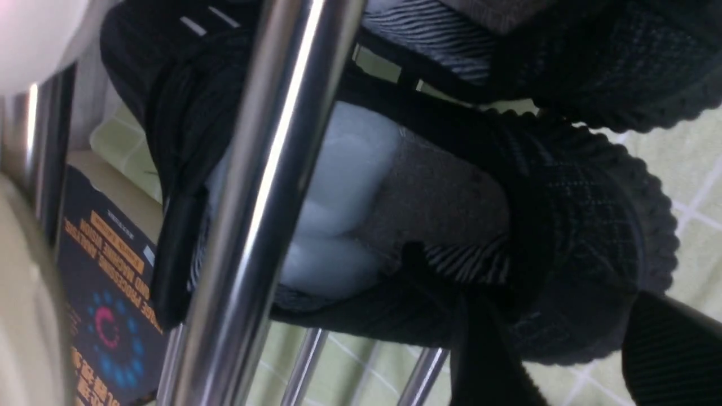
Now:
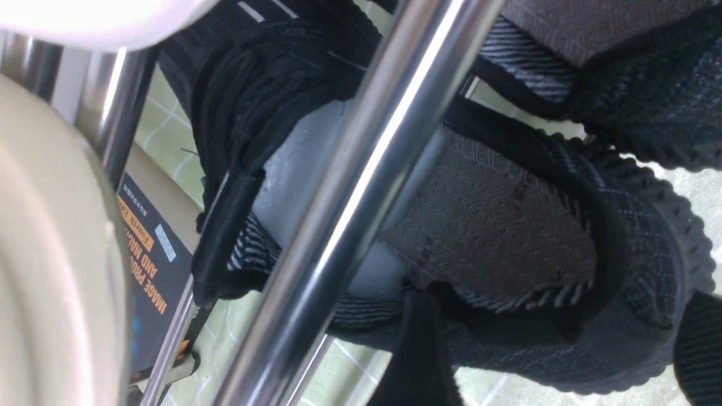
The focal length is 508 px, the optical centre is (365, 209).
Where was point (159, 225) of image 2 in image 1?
[147, 247]
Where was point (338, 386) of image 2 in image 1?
[342, 384]
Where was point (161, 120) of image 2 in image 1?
[135, 141]
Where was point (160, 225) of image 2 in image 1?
[148, 246]
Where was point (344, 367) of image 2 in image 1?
[346, 364]
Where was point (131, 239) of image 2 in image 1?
[122, 263]
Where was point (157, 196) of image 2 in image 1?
[141, 218]
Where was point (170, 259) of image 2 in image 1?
hidden
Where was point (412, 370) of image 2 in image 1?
on the gripper
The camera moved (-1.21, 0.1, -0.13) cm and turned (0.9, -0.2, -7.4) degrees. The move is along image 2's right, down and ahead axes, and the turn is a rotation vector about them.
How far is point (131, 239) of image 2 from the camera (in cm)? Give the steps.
Match in image 1: (122, 263)
Lens distortion: small
Without the rotation = (122, 263) rotated by (-0.9, 0.2, 7.4) degrees = (118, 239)
Shift in x = 118 - 131 = -13 px
Pixels from centre = 118 - 365 = -247 px
Depth = (focal length * move right - pixels from centre * move ahead) / shift = (508 * (-1.21) - (-247) * (-0.13)) / (-13) = (-614.68 - 32.11) / (-13) = -646.79 / (-13) = 49.8 cm
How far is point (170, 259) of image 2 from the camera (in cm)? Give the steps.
Match in image 1: hidden, so can't triangulate
Estimated depth: about 46.4 cm
